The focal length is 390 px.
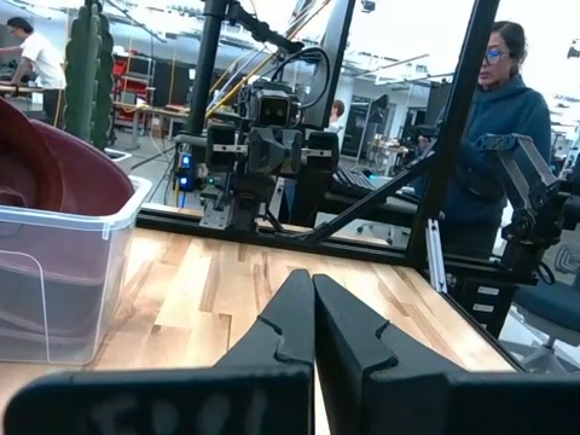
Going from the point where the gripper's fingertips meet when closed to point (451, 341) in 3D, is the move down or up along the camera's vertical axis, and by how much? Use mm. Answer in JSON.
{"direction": "down", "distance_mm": 142}

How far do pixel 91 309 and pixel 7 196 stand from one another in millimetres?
137

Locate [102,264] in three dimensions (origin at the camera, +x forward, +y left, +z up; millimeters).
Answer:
(318, 156, -39)

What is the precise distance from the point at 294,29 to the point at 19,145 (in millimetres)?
1007

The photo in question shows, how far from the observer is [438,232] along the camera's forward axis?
0.74m

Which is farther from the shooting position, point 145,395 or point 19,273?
point 19,273

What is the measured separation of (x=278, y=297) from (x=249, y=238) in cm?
64.6

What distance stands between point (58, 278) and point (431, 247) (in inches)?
24.11

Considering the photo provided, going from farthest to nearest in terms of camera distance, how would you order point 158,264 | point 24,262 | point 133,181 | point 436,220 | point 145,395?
point 436,220 > point 158,264 > point 133,181 > point 24,262 > point 145,395

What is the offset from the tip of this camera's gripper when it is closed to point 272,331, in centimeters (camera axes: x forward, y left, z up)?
(-3.9, 1.0, 0.0)

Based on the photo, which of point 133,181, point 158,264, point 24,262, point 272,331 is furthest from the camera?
point 158,264

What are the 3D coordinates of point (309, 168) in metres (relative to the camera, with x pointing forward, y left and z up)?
(0.572, -0.028, 0.071)

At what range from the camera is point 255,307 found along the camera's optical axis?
1.650ft

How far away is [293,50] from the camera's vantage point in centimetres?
117.0

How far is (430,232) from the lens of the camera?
0.74 metres

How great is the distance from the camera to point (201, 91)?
40.92 inches

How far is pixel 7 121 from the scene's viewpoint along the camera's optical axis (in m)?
0.36

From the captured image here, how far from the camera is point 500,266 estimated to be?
81.3 cm

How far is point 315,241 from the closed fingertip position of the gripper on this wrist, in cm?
63.3

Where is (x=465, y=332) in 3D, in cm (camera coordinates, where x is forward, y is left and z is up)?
(54.4, -24.3, -16.0)

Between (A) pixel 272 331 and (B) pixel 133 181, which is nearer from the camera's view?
(A) pixel 272 331

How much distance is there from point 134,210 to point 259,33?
901 mm

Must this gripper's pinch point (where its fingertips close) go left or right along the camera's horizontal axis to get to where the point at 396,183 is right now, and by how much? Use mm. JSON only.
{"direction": "right", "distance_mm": 189}

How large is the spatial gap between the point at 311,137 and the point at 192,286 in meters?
0.27

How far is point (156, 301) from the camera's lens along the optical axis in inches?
18.50

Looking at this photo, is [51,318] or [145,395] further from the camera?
[51,318]

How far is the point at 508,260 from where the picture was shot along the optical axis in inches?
32.00
